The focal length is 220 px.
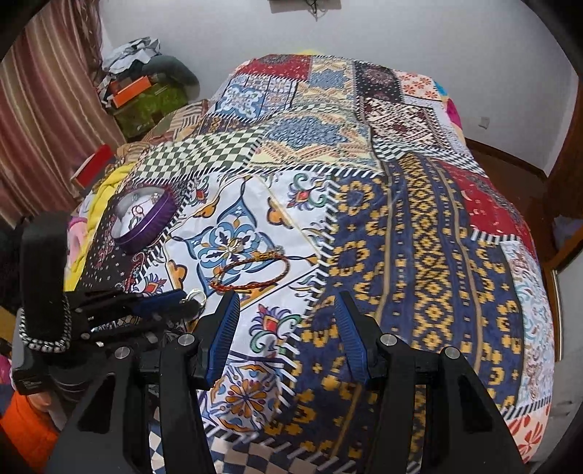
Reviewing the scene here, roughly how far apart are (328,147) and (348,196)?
0.340ft

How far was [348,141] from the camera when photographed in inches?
12.96

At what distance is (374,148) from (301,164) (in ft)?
0.59

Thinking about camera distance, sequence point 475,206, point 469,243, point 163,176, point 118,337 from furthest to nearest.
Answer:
point 163,176 > point 475,206 > point 469,243 > point 118,337

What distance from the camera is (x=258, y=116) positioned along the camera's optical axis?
1.728 ft

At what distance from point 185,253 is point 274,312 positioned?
123 millimetres

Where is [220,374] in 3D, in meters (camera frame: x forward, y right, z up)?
(0.074, -0.024, -0.051)

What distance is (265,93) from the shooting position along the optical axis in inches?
21.54

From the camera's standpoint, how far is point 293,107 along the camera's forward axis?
1.662 ft

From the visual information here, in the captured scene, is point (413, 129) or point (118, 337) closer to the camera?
point (118, 337)

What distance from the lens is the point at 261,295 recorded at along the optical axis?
0.651ft

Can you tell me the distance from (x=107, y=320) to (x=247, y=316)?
0.425 feet

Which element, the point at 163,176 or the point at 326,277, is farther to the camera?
the point at 163,176

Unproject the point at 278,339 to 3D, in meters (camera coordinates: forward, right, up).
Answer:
(0.170, -0.005, -0.079)

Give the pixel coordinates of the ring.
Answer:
[195,294]

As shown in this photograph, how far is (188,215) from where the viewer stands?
0.900ft

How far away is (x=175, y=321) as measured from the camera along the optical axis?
0.539ft

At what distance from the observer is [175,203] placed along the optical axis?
28.6 cm
